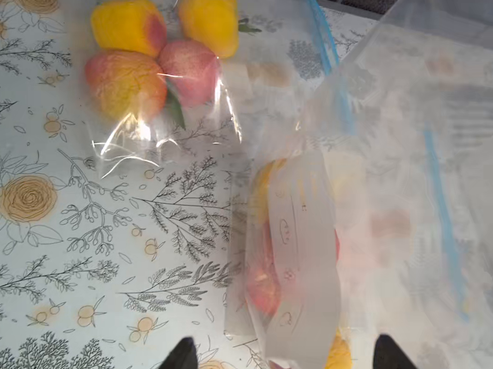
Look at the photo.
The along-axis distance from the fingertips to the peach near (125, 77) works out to 8.4 in.
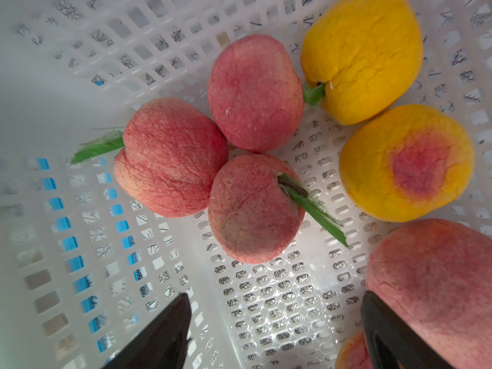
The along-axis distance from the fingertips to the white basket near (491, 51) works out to 2.1 in.
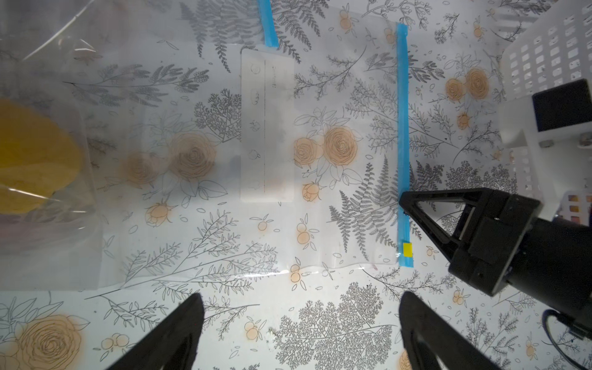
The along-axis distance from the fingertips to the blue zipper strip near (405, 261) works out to 4.3 in.
